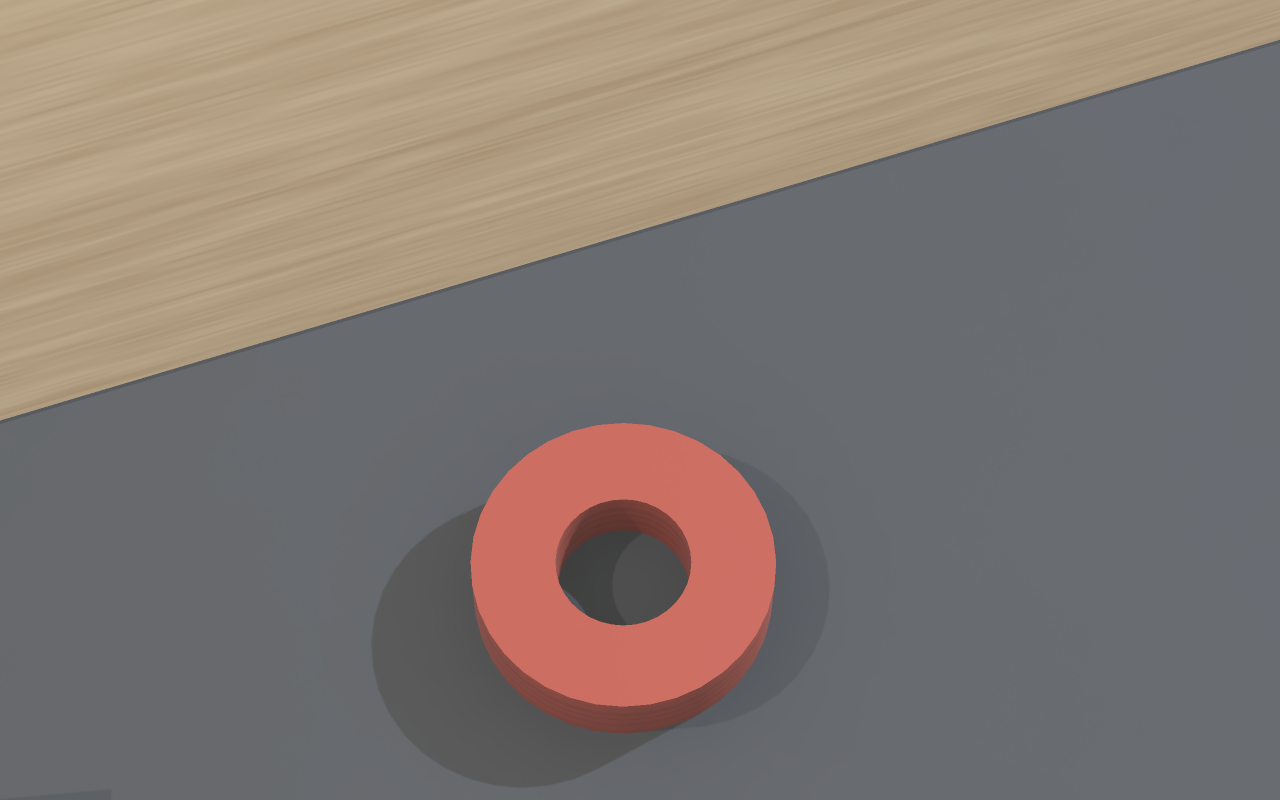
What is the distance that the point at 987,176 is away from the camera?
0.788 meters

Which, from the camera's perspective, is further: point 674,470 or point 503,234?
point 503,234

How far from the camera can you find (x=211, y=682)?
2.388 feet

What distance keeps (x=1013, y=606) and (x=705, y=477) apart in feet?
0.265

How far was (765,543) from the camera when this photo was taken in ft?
2.373

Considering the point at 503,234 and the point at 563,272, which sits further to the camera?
the point at 503,234

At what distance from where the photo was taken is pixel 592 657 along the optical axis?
711mm

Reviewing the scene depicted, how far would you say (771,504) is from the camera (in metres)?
0.748

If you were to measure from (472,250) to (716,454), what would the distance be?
66.4cm

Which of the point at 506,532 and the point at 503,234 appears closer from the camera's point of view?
the point at 506,532

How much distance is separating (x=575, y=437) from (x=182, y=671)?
4.29 inches

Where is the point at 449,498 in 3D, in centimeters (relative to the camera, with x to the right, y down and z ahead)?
(-4.7, 2.4, 74.8)

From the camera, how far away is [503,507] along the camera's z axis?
727 millimetres

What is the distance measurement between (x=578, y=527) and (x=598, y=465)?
1.6cm

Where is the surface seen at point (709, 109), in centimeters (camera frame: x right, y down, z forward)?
(3.0, -12.7, 134.3)

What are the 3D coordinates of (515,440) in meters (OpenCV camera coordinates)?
(-0.031, 0.010, 0.755)

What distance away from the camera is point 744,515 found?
0.726m

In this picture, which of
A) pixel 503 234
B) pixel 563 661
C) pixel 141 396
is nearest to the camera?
pixel 563 661

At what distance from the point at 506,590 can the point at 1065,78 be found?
0.773 meters

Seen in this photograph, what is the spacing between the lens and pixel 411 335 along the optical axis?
0.767 m

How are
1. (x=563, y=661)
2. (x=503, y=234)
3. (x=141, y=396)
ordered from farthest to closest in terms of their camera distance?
1. (x=503, y=234)
2. (x=141, y=396)
3. (x=563, y=661)

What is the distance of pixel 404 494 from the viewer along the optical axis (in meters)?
0.749
